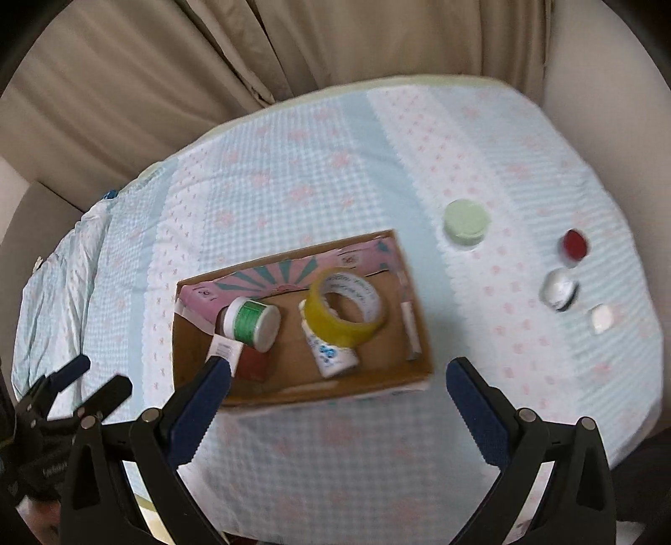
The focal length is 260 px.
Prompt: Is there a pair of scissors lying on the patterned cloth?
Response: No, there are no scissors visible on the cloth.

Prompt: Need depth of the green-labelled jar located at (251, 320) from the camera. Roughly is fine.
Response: about 0.32 metres

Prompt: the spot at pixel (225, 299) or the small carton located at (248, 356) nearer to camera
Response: the small carton located at (248, 356)

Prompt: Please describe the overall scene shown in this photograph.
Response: The photograph looks down on a surface covered with a pastel patterned cloth, with beige curtains behind it. An open cardboard box holds a roll of yellow tape, a container with a green label and a few other small items, while several small objects lie on the cloth to the right. Dark gripper jaws with blue pads extend into view from the lower part of the picture.

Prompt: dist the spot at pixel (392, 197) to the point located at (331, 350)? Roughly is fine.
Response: about 0.27 metres

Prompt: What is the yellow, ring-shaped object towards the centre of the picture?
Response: It appears to be a roll of yellow adhesive tape.

